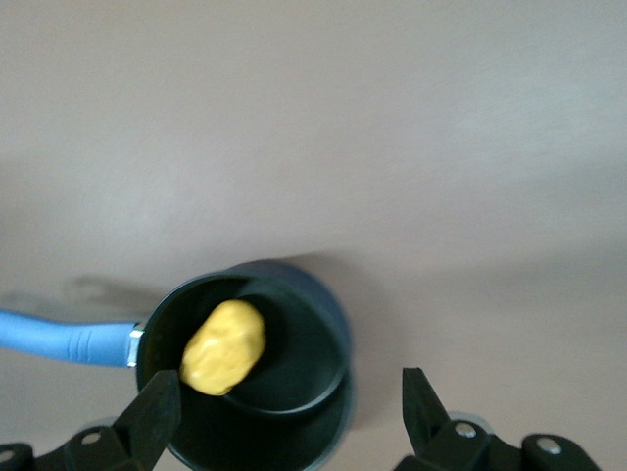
How far is the yellow potato from my fingertips (inches)? Format: JSON
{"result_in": 5.3}
